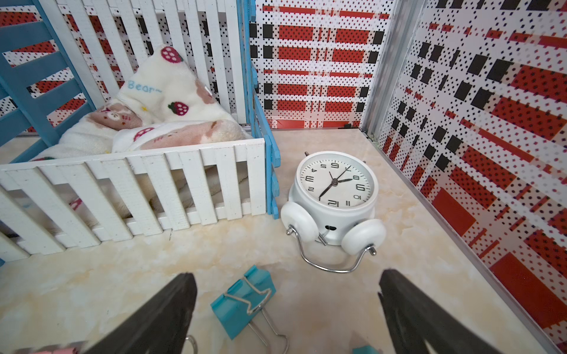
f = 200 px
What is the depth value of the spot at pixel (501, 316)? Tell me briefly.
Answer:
About 18.8 cm from the camera.
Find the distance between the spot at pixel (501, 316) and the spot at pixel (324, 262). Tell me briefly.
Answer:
Roughly 16.9 cm.
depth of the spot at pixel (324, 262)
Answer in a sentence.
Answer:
I'd estimate 22.1 cm.
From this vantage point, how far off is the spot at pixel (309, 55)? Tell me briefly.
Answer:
Around 42.0 cm.
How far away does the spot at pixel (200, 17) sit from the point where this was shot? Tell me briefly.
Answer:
Maybe 34.3 cm.
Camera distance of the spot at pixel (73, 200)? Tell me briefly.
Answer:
Maybe 19.5 cm.
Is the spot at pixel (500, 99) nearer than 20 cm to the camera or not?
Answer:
No
